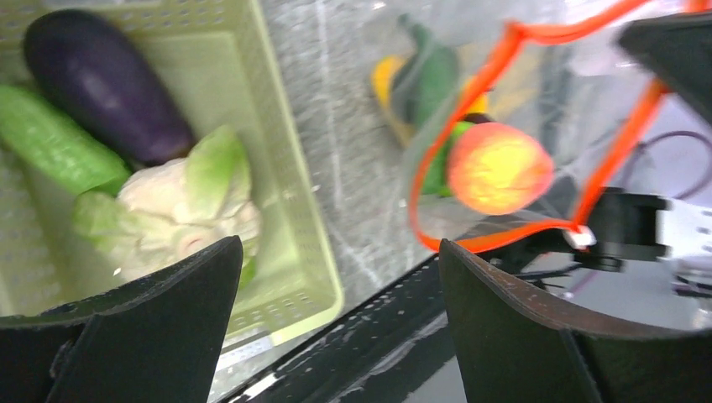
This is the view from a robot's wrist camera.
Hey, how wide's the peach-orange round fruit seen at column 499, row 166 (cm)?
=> Roughly 6.7 centimetres
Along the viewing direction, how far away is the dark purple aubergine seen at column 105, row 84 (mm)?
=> Roughly 256 millimetres
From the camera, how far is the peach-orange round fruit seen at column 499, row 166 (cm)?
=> Roughly 23.1 centimetres
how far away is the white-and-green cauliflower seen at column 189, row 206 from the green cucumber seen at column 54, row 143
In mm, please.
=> Roughly 105 millimetres
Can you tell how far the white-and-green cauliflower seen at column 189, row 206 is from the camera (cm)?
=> Roughly 25.9 centimetres
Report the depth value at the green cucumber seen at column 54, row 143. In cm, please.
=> Roughly 25.6 centimetres
